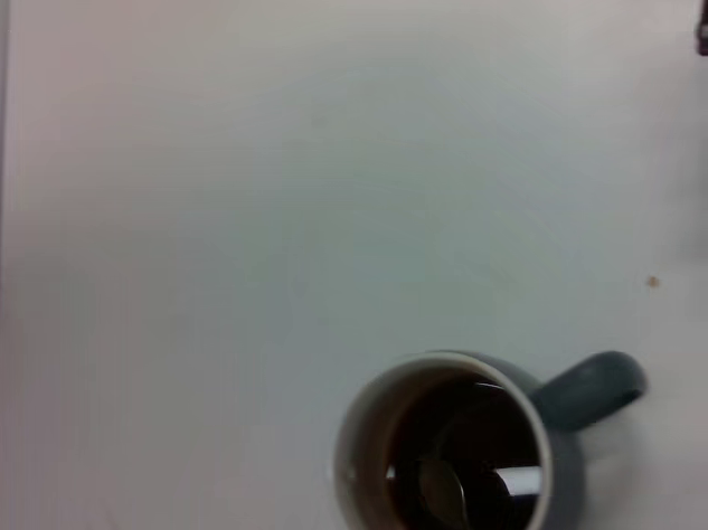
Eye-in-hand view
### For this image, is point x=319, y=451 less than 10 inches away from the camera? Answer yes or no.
no

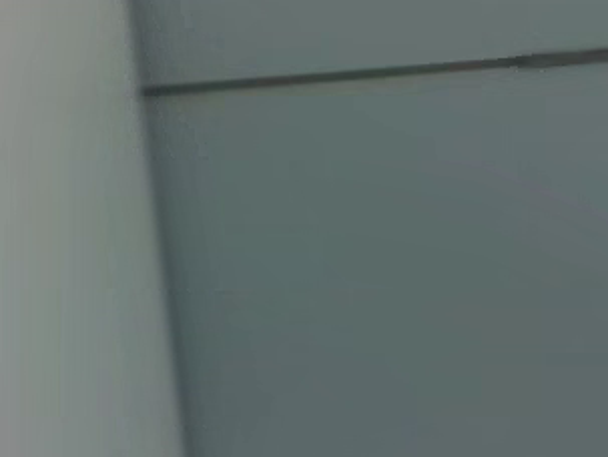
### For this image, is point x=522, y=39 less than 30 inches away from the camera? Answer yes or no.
yes

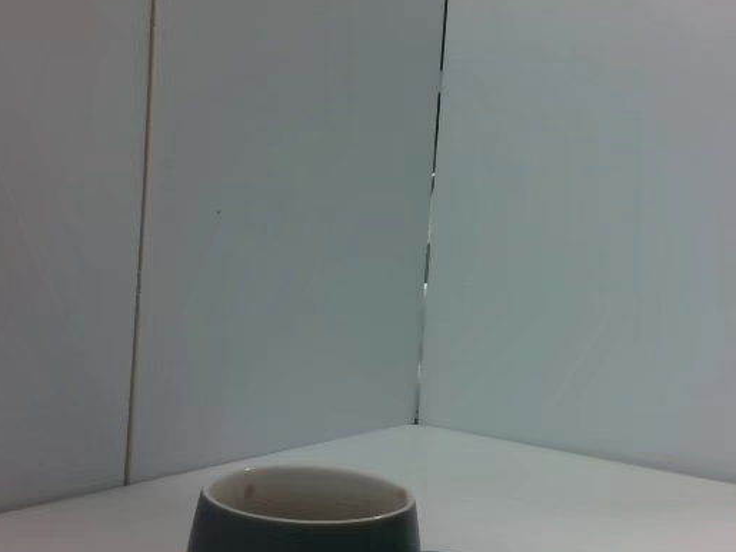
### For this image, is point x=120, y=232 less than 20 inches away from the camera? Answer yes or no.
no

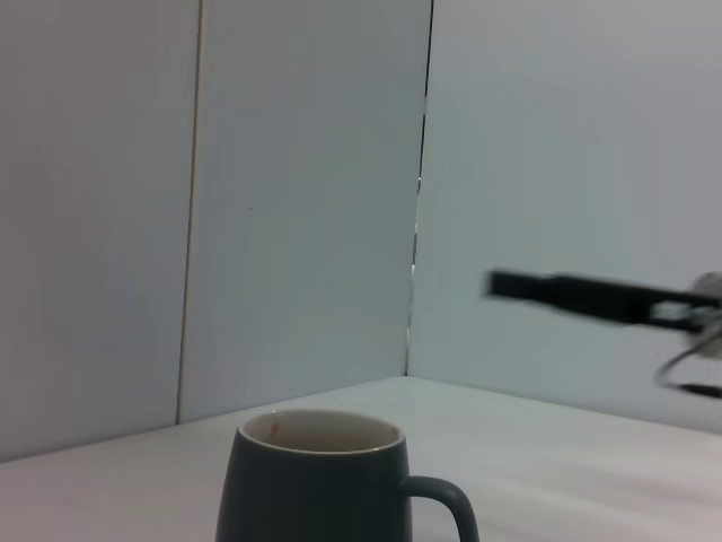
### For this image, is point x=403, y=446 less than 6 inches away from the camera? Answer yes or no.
no

